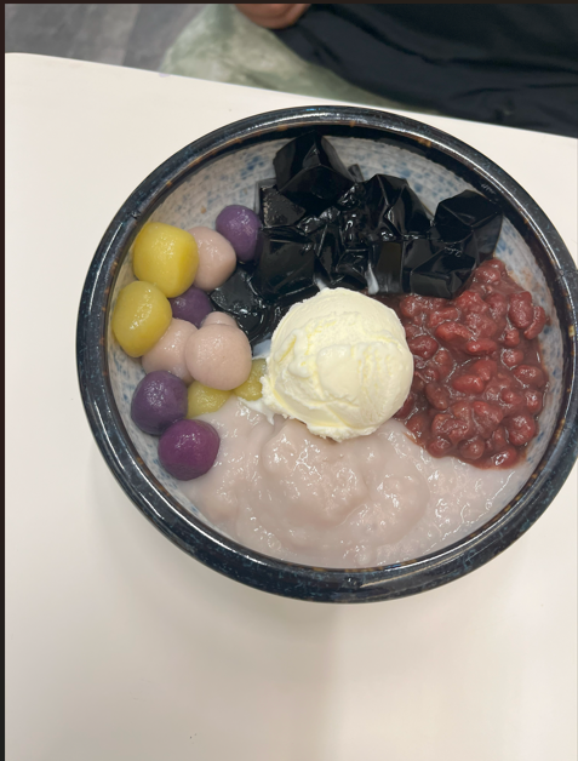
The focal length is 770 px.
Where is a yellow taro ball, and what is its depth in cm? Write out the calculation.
Location: (141, 318)
Edge pixels: (132, 355), (148, 282)
Size in the image = √((148 − 132)² + (355 − 282)²) = 75 px
Actual size ≈ 2.5 cm
Depth = focal length × actual size ÷ size in the image = 770 × 2.5 ÷ 75 = 25.7 cm
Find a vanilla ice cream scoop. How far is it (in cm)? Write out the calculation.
Location: (338, 365)
Edge pixels: (282, 415), (395, 314)
Size in the image = √((395 − 282)² + (415 − 314)²) = 152 px
Actual size ≈ 5.3 cm
Depth = focal length × actual size ÷ size in the image = 770 × 5.3 ÷ 152 = 26.8 cm
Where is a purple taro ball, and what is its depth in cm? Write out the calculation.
Location: (188, 448)
Edge pixels: (165, 469), (212, 427)
Size in the image = √((212 − 165)² + (469 − 427)²) = 63 px
Actual size ≈ 2.1 cm
Depth = focal length × actual size ÷ size in the image = 770 × 2.1 ÷ 63 = 25.7 cm
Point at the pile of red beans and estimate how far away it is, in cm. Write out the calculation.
Location: (474, 368)
Edge pixels: (474, 463), (476, 269)
Size in the image = √((476 − 474)² + (463 − 269)²) = 194 px
Actual size ≈ 7.1 cm
Depth = focal length × actual size ÷ size in the image = 770 × 7.1 ÷ 194 = 28.2 cm
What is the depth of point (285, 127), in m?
0.269
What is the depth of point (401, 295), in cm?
29.5
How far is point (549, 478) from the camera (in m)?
0.243
